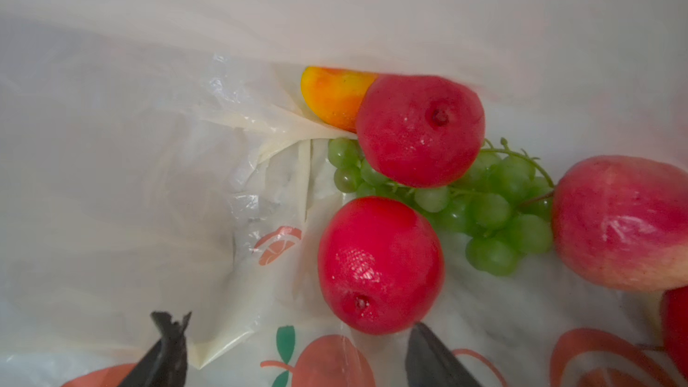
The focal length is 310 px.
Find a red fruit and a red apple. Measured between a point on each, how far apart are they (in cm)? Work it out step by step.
Red fruit: at (421, 116), depth: about 13.6 cm
Red apple: at (632, 217), depth: about 13.7 cm
Gap in the image plane: about 10.2 cm
Depth gap = 13.7 - 13.6 = 0.1 cm
Distance = sqrt(gap in the image plane^2 + depth gap^2) = sqrt(10.2^2 + 0.1^2) = 10.2 cm
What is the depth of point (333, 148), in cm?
20.6
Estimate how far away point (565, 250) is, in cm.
15.5
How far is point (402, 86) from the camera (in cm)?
14.2
